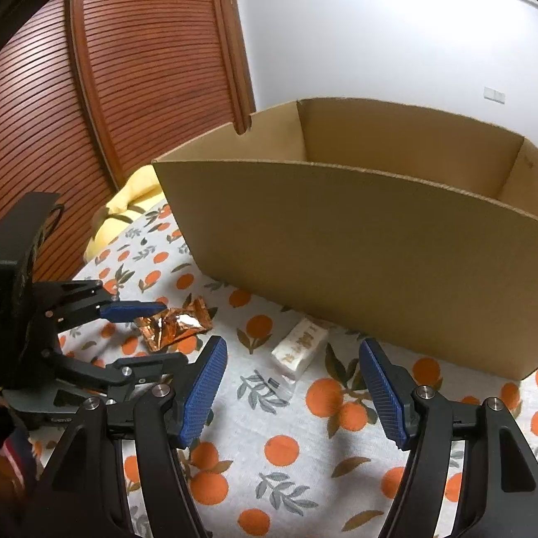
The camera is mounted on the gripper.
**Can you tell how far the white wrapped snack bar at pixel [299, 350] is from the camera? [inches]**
About 6.3 in.

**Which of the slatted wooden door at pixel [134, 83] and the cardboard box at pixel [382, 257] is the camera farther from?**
The slatted wooden door.

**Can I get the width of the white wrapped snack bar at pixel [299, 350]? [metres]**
About 0.023 m.

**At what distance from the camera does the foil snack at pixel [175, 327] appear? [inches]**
About 7.5 in.

